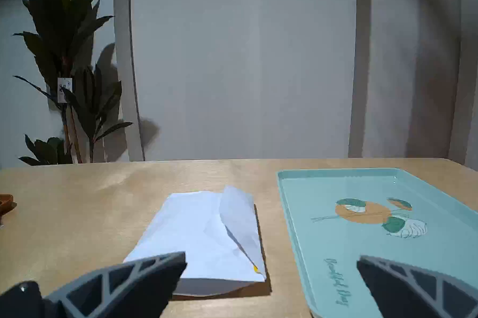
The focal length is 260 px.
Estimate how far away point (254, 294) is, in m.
0.205
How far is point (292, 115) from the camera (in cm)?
145.4
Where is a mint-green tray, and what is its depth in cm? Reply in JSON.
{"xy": [397, 218], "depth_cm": 31.8}
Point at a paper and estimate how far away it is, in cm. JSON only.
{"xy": [210, 225], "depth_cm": 24.8}
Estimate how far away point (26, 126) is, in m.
1.499
